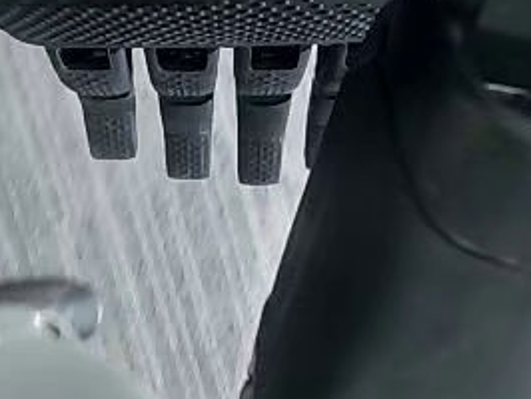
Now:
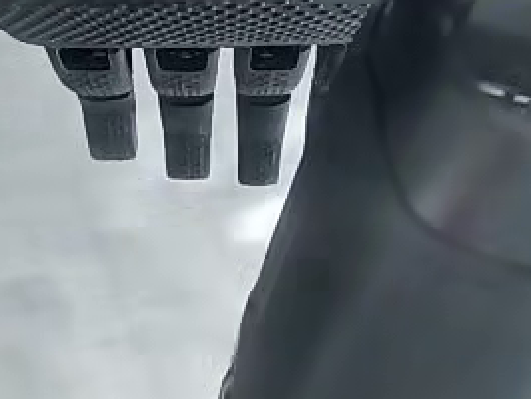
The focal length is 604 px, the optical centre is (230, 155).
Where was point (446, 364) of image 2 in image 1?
on the gripper
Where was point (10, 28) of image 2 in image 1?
on the gripper
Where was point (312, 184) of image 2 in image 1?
on the gripper
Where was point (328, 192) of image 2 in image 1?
on the gripper
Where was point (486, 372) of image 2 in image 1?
on the gripper
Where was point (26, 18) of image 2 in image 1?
on the gripper
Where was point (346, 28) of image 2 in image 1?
on the gripper
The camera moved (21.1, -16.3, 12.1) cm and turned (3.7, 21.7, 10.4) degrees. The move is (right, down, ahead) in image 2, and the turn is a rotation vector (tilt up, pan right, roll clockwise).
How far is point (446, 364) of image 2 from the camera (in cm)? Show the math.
Same point in image 1: it moves with the camera, so can't triangulate
Depth ≈ 6.2 cm
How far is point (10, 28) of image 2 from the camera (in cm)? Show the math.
Same point in image 1: it moves with the camera, so can't triangulate
Depth ≈ 8.4 cm
